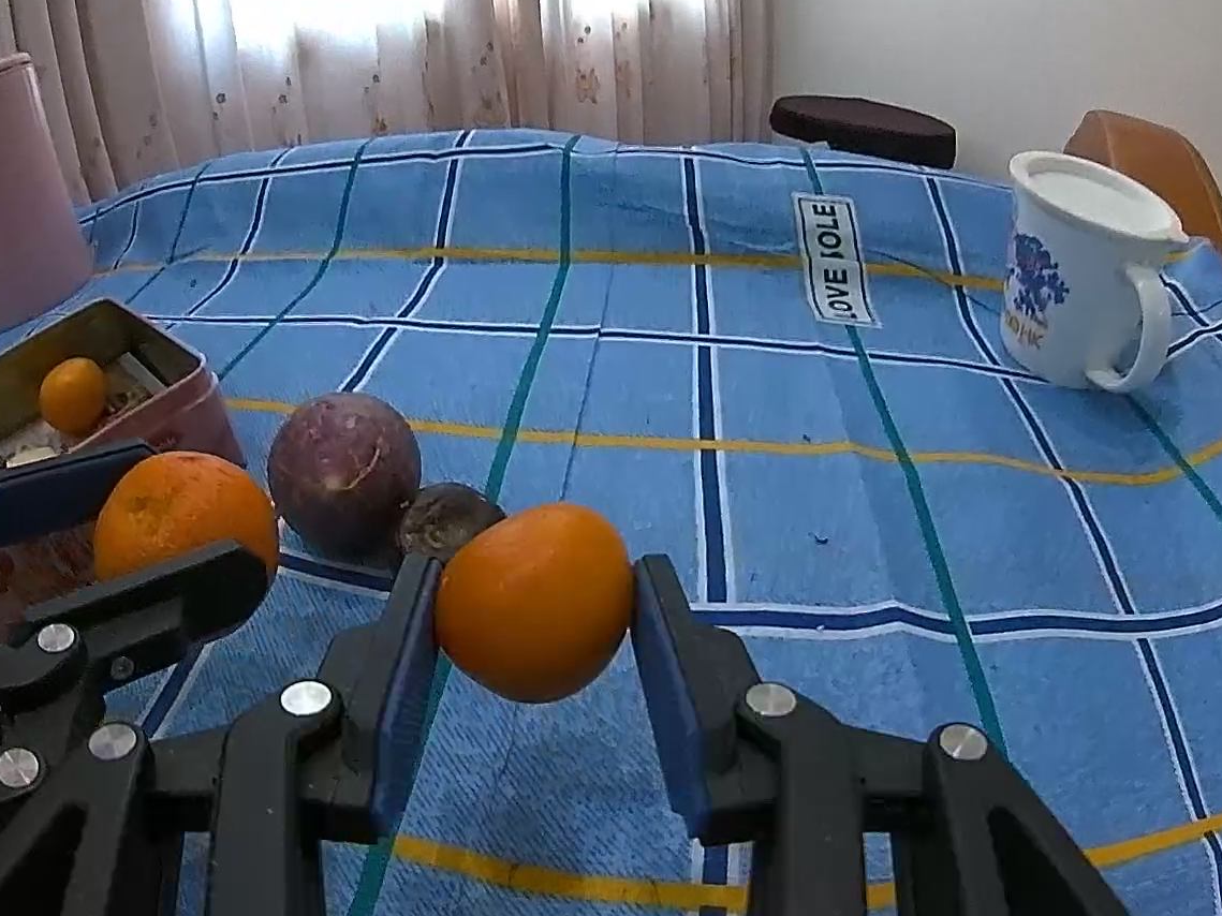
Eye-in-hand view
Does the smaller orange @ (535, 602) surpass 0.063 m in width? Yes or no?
No

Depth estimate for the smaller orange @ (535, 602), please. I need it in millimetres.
The smaller orange @ (535, 602) appears at a camera distance of 103 mm.

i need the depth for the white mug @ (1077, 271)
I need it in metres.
The white mug @ (1077, 271) lies at roughly 0.214 m from the camera.

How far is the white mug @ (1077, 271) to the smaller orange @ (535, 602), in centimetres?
The actual distance between the white mug @ (1077, 271) and the smaller orange @ (535, 602) is close to 28.3 cm.

